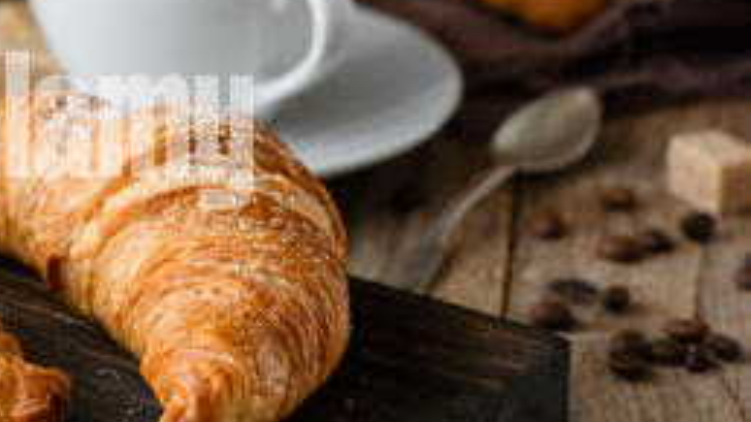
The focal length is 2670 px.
Where along the depth axis is the white saucer located at <312, 123>, counting from the camera? No need to be exact. Use a full sentence. -> The camera's distance to the white saucer located at <312, 123> comes out to 707 mm.
Find the distance between the croissant located at <146, 240> and the camera. No need to be exact. Use a full sentence. -> The croissant located at <146, 240> lies at roughly 575 mm from the camera.
Is the metal spoon located at <510, 155> farther from the camera than the surface at <80, 193>, or is it the other way around? Use a full sentence. -> Looking at the metal spoon located at <510, 155> and the surface at <80, 193>, the one further back is the metal spoon located at <510, 155>.
